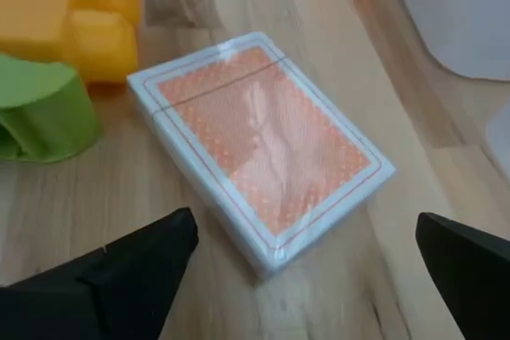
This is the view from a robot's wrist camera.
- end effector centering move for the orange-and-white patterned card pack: Left 0.5 inches / up 0.9 inches
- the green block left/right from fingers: Left 3.4 inches
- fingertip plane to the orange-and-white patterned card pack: 0.4 inches
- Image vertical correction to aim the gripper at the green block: Up
